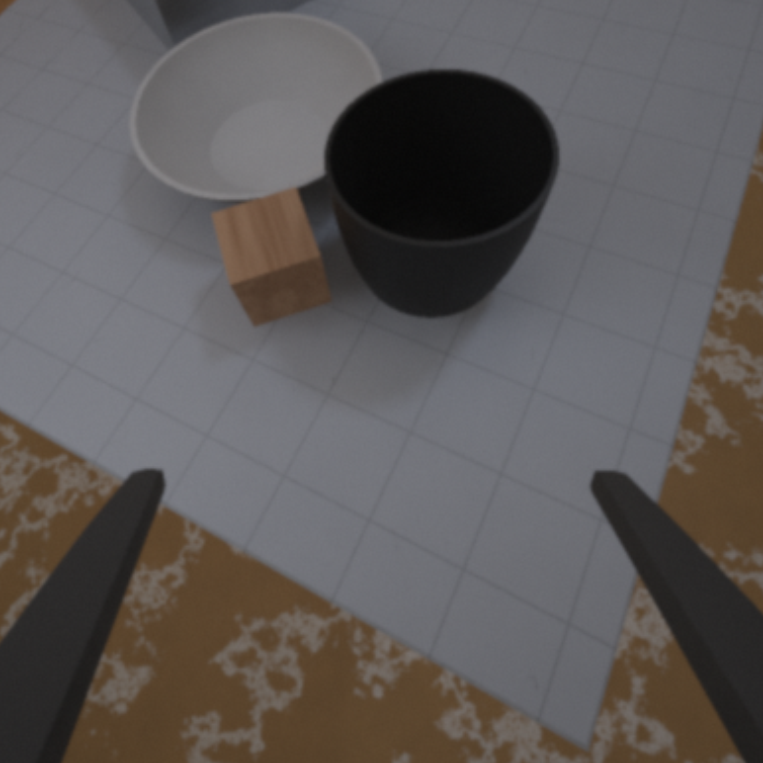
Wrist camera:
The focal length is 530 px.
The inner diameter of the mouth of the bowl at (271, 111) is 14.6 centimetres.
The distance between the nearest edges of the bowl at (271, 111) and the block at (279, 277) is 0.5 centimetres.
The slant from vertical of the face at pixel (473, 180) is 11 degrees.
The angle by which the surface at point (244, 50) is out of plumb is 42 degrees.
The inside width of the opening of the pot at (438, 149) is 9.5 centimetres.
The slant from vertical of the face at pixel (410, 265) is 2 degrees.
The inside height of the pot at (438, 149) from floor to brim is 7.8 centimetres.
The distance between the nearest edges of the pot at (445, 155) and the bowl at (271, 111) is 1.1 centimetres.
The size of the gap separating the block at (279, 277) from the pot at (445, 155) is 1.3 centimetres.
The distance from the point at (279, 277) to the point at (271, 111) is 16.1 centimetres.
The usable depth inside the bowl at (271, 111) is 3.6 centimetres.
